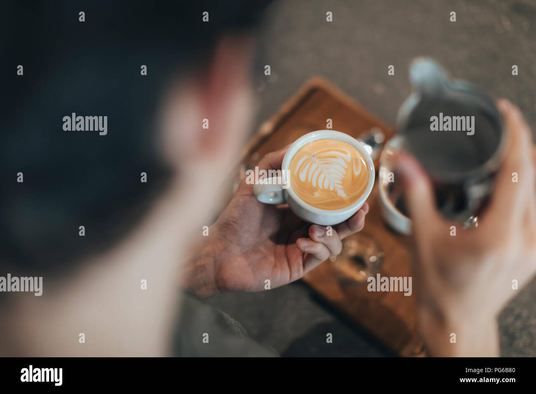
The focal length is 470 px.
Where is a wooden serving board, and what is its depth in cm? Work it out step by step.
Position in the image: (327, 276)
Edge pixels: (299, 90), (398, 354)
Apparent size = sqrt((398 - 299)^2 + (354 - 90)^2) = 282 px
True size ≈ 32.6 cm
Distance from the camera = focal length * true size / apparent size = 470 * 32.6 / 282 = 54.3 cm
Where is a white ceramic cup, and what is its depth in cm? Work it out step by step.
Position in the image: (298, 205)
Edge pixels: (259, 200), (373, 164)
Apparent size = sqrt((373 - 259)^2 + (200 - 164)^2) = 120 px
True size ≈ 10.6 cm
Distance from the camera = focal length * true size / apparent size = 470 * 10.6 / 120 = 41.5 cm
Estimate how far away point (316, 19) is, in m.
0.796
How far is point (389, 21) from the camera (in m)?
0.785
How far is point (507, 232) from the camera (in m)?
0.425
